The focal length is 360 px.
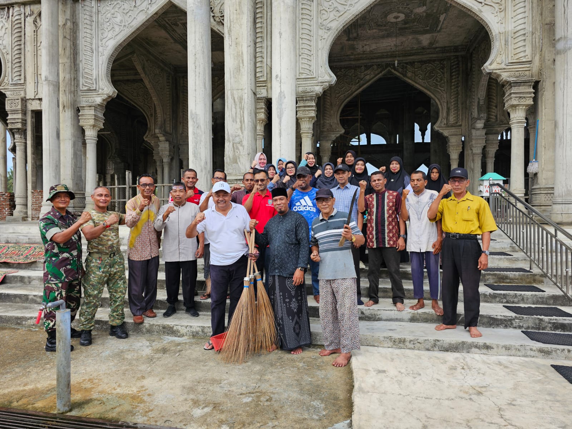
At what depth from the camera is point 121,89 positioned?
15.3 meters

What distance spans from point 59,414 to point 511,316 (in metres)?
4.32

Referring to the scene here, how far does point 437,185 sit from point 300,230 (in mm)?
3360

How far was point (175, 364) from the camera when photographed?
3373 mm

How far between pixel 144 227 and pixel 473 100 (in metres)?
11.6

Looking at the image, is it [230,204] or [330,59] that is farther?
[330,59]

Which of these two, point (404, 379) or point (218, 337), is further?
point (218, 337)

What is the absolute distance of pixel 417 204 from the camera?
4.32 m

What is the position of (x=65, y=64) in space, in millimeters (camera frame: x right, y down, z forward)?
(-5702, -3889, 9414)

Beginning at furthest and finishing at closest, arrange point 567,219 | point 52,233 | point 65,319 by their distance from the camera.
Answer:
point 567,219, point 52,233, point 65,319

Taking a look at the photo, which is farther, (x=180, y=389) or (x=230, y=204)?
(x=230, y=204)

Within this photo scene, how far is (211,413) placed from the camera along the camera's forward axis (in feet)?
8.39

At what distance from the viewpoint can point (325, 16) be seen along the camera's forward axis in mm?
8109

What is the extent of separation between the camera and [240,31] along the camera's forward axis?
7.14 metres

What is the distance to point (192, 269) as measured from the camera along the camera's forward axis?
14.6ft

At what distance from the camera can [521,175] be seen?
820 cm

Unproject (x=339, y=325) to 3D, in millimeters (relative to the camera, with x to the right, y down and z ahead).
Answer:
(504, 1042, 3406)

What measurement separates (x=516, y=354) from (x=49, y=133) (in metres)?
10.7

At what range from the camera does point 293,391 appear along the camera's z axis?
2861 mm

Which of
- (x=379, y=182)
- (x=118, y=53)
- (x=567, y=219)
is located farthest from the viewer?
(x=118, y=53)

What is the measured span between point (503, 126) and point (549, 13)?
541 cm

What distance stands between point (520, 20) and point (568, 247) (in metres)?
5.29

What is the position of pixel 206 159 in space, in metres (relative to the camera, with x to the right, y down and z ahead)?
(-1.58, -1.10, 7.27)
